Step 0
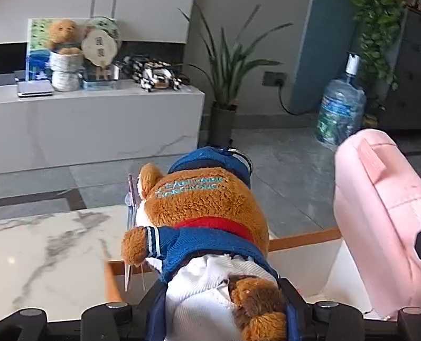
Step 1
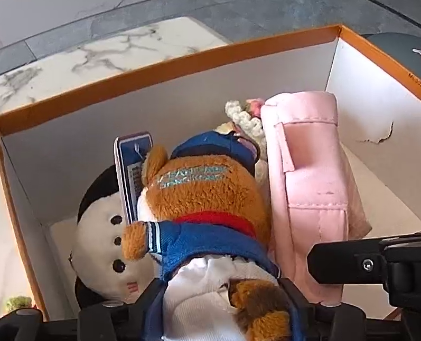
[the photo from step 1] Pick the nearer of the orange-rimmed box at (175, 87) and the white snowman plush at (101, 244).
The white snowman plush
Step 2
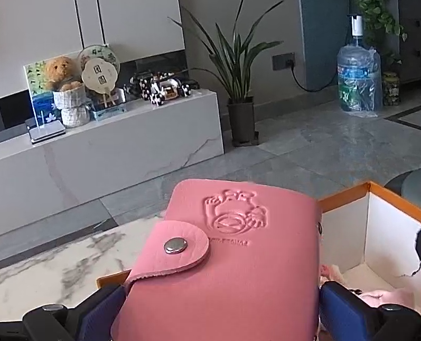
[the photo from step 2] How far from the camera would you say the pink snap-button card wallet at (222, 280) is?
Approximately 14 cm
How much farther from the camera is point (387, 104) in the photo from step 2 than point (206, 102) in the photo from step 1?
199 cm
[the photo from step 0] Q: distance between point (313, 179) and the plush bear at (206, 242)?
Approximately 181 cm
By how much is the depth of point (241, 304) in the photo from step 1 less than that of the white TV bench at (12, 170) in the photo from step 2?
129 cm
